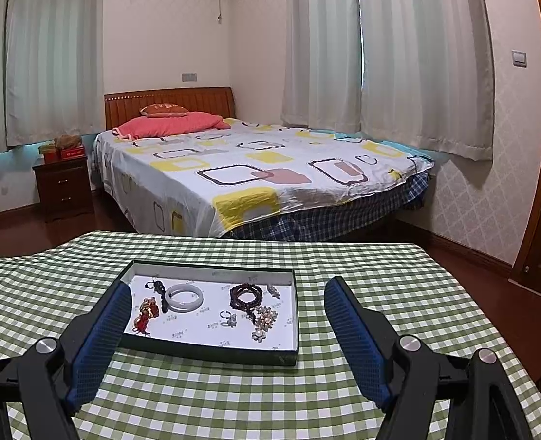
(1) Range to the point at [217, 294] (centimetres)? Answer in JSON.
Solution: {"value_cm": 53.6}
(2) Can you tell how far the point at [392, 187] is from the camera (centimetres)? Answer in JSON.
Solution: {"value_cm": 135.2}
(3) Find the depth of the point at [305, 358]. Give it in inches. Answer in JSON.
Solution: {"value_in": 15.8}
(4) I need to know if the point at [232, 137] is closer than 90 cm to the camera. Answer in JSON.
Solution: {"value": false}
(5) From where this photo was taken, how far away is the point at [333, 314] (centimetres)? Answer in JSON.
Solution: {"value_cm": 11.4}
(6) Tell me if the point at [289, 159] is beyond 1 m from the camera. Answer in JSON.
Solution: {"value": true}
